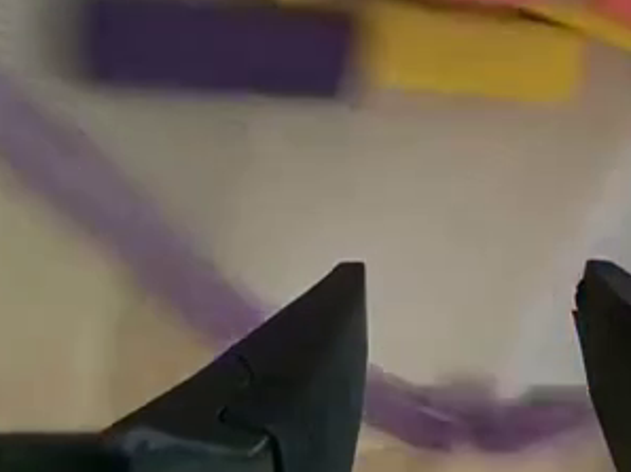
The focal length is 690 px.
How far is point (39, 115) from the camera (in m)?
0.18
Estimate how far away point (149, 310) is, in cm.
20.3
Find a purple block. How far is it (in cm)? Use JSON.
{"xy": [170, 43], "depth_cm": 17.5}
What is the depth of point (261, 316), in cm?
21.9
